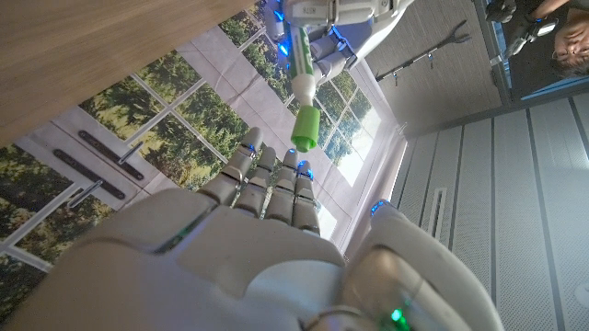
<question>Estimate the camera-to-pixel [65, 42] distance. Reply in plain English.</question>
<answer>The camera is 26.2 cm from pixel [65, 42].</answer>
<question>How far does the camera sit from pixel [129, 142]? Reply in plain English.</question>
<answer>The camera is 42.6 cm from pixel [129, 142].</answer>
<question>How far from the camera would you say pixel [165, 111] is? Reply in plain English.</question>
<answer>47.3 cm or so.</answer>
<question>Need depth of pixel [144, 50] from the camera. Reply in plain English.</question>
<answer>40.8 cm, roughly.</answer>
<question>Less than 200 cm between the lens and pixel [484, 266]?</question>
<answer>Yes.</answer>
